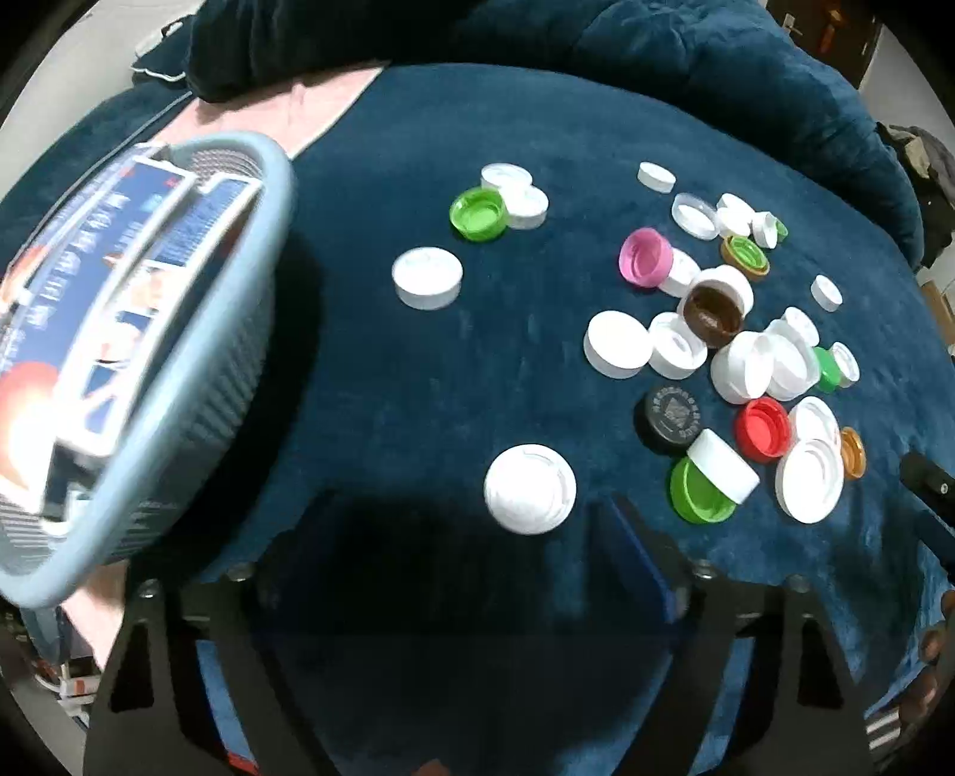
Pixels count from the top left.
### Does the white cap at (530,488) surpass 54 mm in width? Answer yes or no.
no

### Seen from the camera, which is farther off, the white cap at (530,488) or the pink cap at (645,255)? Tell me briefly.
It would be the pink cap.

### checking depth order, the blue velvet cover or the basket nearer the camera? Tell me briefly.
Going with the basket.

